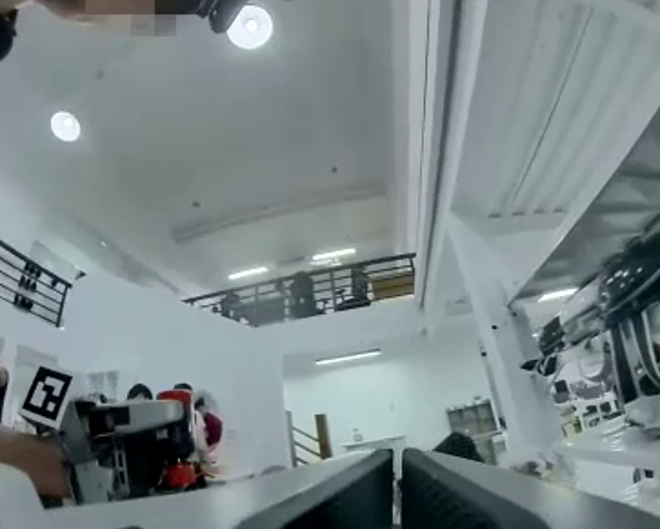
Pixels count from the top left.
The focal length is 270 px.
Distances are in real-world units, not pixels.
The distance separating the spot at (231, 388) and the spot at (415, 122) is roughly 13 ft.
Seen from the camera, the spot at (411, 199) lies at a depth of 17 ft.
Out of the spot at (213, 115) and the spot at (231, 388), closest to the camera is the spot at (231, 388).
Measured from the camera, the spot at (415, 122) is 12 ft away.
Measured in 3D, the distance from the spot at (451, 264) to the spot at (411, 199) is 10 ft.
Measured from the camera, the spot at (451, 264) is 8 ft away.
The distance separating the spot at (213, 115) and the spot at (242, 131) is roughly 2 ft.
